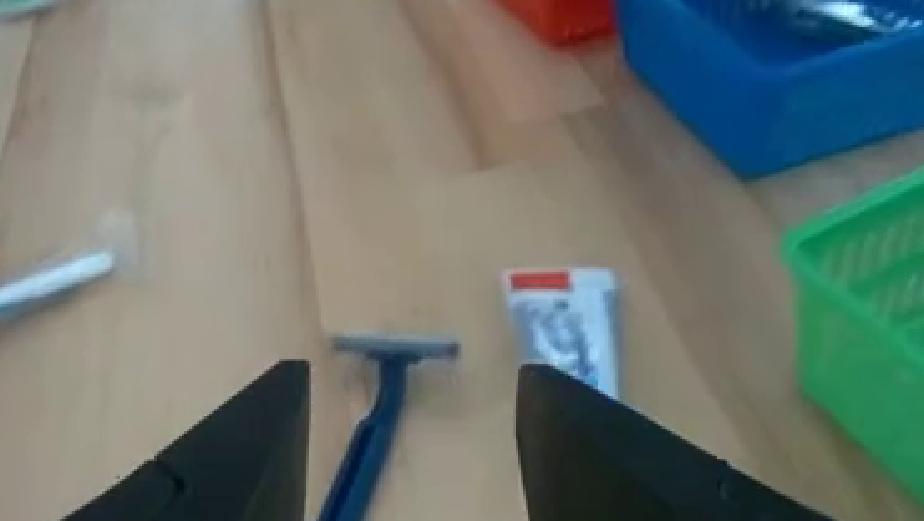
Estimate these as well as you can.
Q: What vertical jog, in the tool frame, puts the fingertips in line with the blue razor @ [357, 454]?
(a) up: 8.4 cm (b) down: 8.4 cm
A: b
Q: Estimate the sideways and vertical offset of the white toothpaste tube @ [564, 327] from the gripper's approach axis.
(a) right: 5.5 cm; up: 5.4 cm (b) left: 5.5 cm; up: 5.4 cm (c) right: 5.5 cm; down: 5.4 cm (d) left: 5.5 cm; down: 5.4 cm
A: c
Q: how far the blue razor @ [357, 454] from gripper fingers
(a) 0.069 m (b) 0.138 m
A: b
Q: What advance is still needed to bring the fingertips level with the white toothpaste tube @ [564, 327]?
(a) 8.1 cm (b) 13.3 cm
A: b
